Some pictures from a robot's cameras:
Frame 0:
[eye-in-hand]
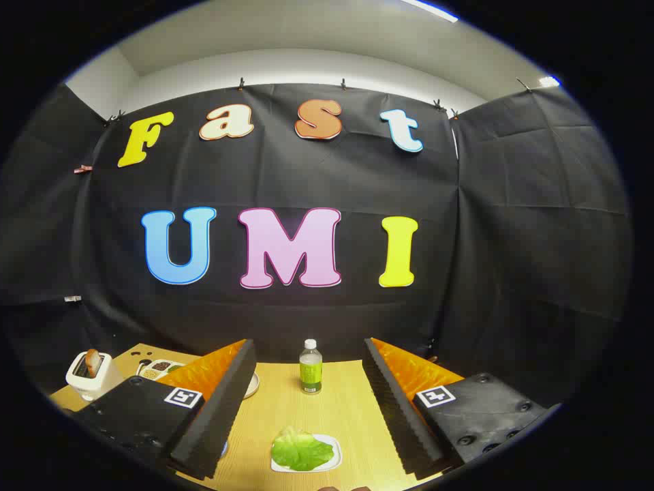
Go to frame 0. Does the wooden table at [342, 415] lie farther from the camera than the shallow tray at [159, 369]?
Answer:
no
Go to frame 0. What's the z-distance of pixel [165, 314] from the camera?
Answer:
704 mm
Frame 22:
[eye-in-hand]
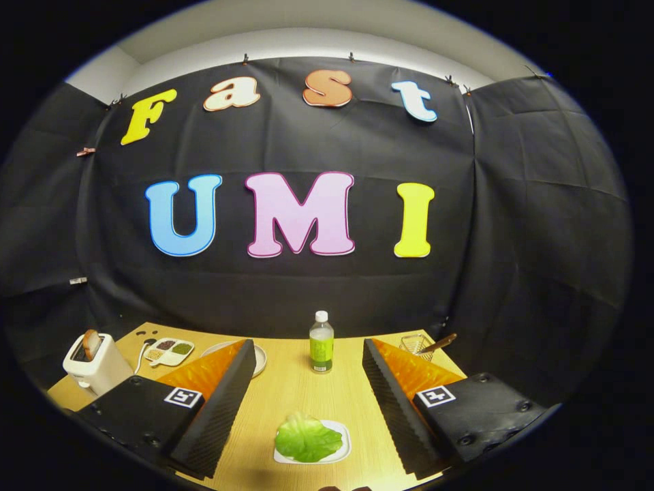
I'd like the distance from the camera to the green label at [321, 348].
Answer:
493 mm
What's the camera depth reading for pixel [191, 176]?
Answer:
687 mm
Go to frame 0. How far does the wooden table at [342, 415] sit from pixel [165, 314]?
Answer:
789 mm
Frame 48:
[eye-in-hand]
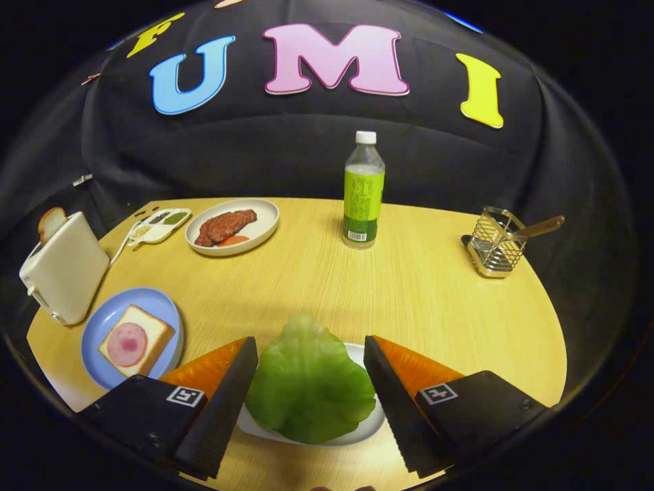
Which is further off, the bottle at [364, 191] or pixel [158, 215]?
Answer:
pixel [158, 215]
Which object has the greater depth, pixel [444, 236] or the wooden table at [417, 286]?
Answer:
pixel [444, 236]
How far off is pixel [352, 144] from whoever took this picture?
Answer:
522 mm
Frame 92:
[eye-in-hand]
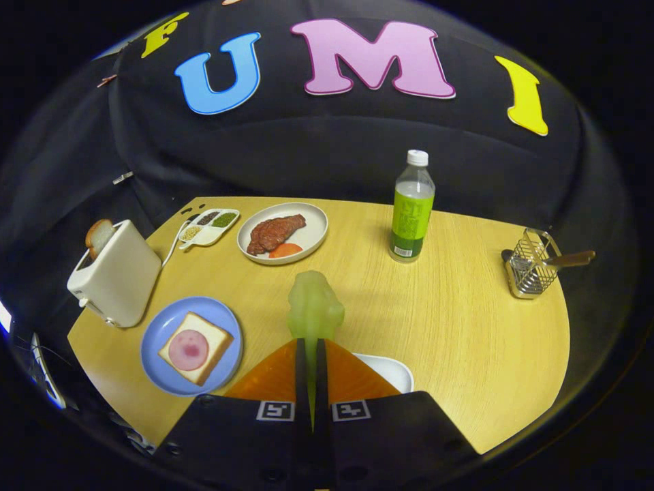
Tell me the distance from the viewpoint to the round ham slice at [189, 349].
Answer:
251 mm
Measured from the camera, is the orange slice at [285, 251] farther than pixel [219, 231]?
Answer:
no
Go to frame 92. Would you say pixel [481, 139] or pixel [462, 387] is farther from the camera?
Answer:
pixel [481, 139]
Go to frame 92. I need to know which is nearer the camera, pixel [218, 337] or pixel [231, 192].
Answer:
pixel [218, 337]
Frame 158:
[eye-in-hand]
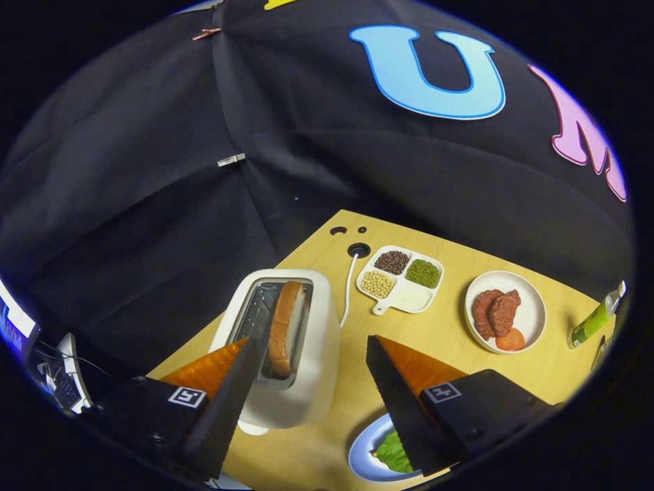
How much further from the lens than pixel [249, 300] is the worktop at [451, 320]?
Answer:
88 mm
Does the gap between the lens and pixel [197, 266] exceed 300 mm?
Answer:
yes
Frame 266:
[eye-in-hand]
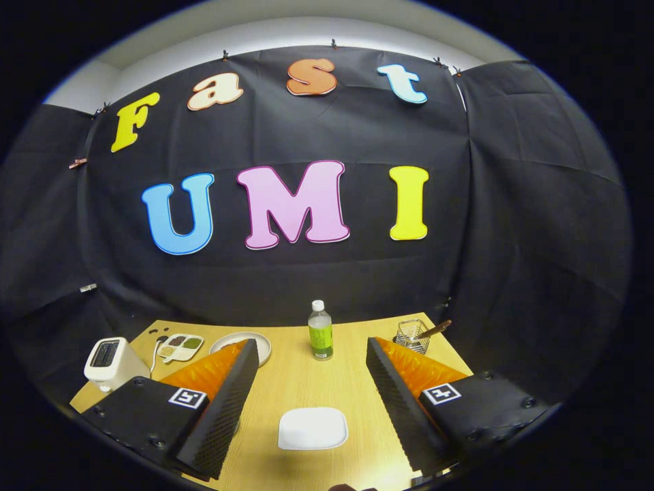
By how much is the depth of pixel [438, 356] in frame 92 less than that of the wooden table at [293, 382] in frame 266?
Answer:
236 mm
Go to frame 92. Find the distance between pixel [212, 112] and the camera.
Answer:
504 mm
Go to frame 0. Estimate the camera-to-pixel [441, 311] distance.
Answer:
933 mm
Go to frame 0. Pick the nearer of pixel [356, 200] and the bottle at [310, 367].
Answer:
the bottle at [310, 367]
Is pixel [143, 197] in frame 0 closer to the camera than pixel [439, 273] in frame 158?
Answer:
no
